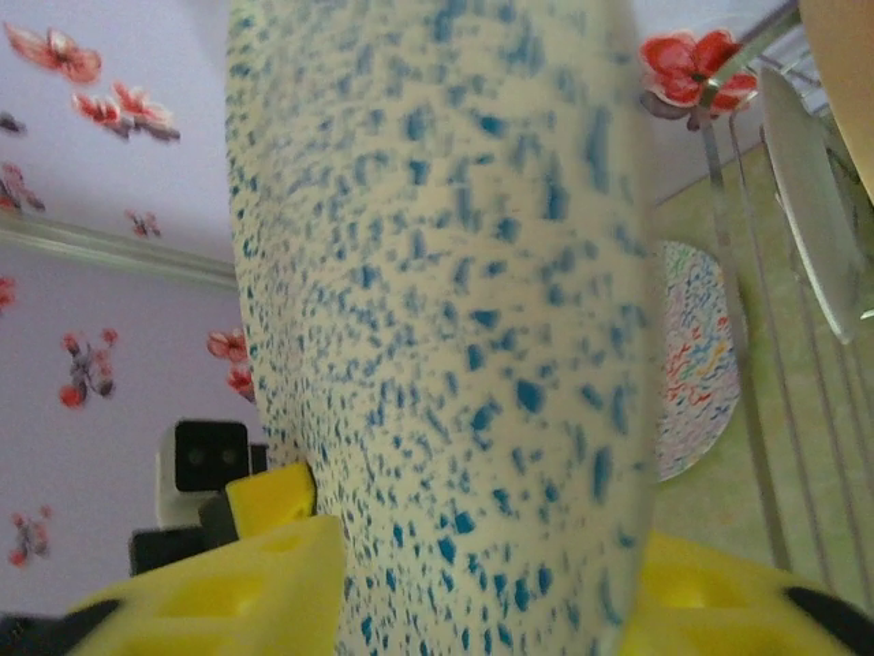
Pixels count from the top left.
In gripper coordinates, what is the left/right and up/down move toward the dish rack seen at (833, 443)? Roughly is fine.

Right by 28 centimetres; down by 16 centimetres.

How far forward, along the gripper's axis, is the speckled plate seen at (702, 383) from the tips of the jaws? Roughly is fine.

34 centimetres.

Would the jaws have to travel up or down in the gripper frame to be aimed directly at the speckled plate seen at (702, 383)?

Down.

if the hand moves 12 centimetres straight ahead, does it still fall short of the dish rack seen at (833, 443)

Yes.

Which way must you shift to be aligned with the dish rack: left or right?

Right.

